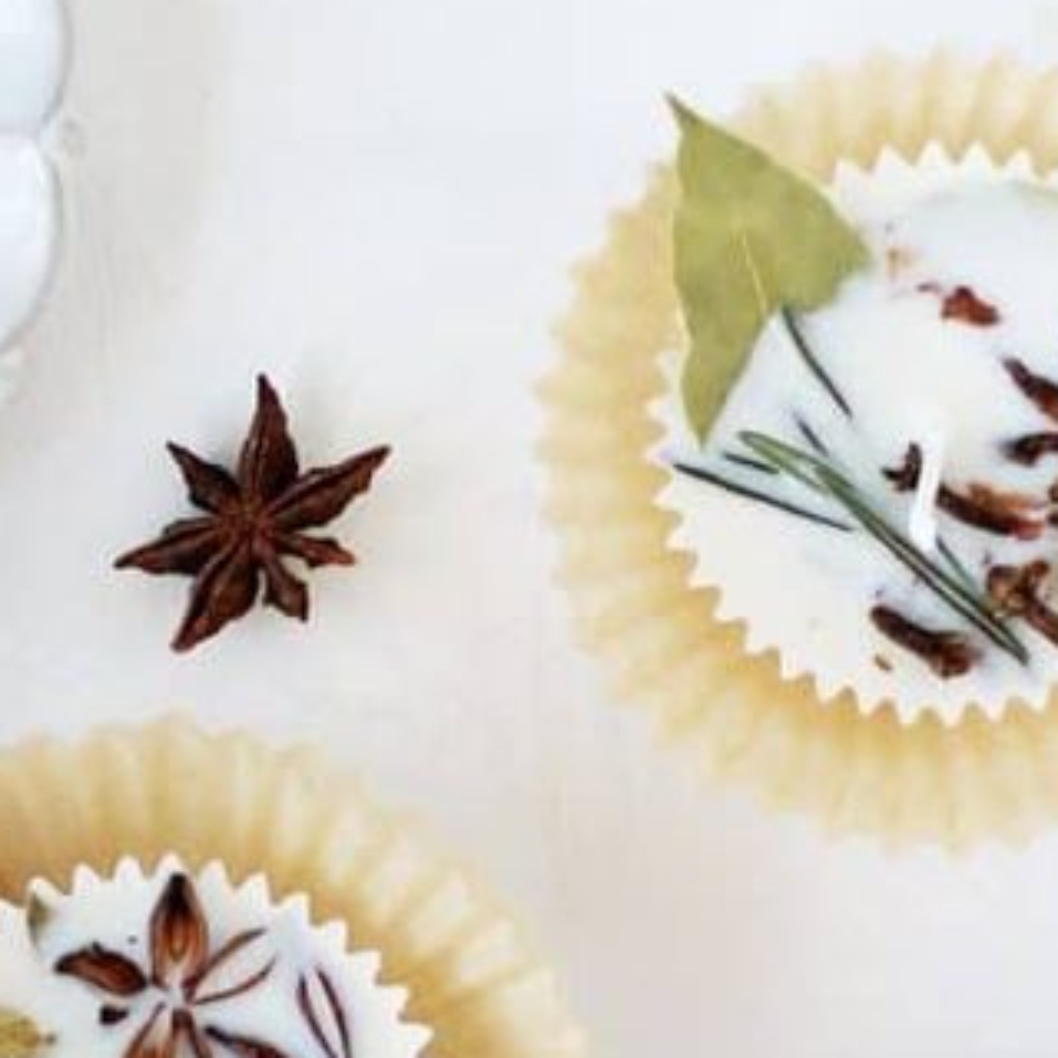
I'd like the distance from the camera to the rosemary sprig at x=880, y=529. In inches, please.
About 20.7 inches
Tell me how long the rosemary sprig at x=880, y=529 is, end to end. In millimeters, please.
About 34 millimeters
